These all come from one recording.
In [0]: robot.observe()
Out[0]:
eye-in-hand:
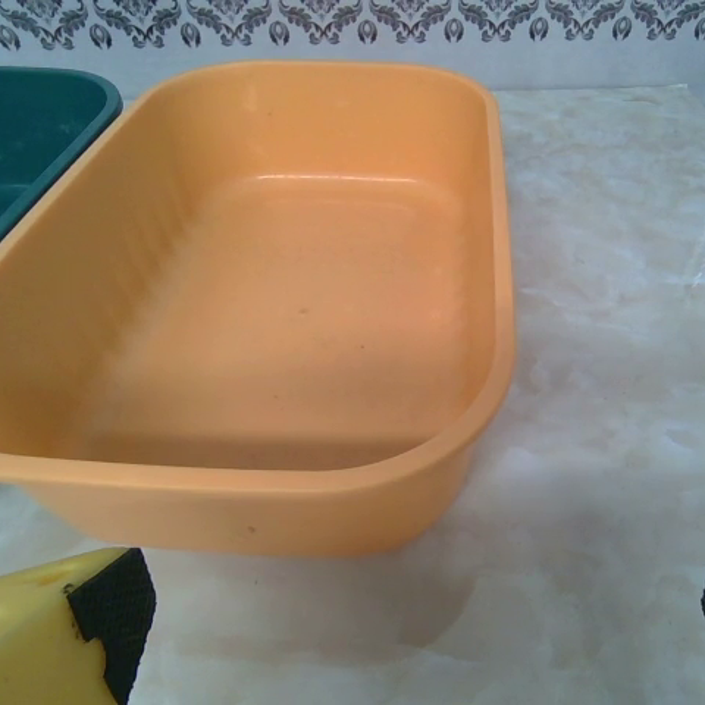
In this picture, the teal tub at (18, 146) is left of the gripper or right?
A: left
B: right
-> A
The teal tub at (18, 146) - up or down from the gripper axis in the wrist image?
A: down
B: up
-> B
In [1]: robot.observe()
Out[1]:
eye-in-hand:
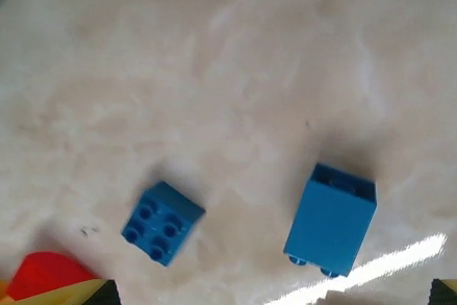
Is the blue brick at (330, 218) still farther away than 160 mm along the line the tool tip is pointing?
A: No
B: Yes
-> A
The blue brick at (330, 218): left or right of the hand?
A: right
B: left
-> A
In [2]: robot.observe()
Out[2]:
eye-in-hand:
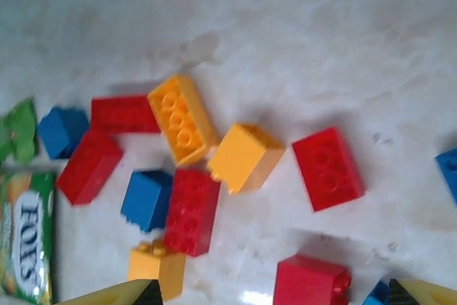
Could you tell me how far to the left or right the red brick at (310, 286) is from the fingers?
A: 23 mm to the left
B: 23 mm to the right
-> B
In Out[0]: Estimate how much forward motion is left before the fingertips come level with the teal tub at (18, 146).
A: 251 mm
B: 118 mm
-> A
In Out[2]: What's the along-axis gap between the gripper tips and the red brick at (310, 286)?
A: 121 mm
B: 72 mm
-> A
